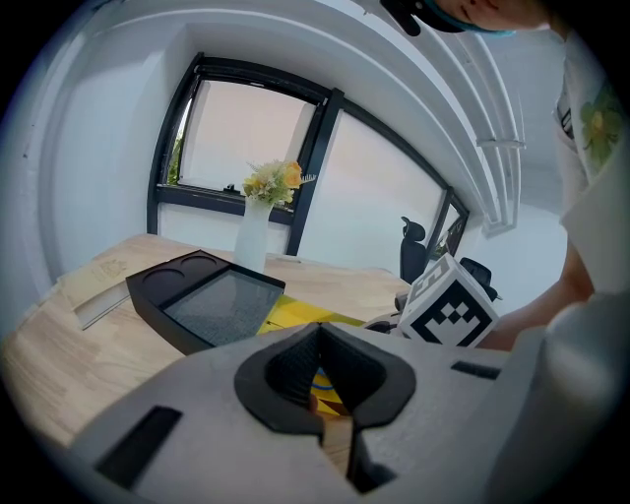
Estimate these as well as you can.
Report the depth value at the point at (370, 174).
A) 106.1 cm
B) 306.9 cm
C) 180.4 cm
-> A
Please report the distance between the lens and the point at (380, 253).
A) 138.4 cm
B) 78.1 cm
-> A
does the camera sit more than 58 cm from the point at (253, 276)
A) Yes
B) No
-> B
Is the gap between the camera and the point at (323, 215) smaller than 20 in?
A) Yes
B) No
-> B
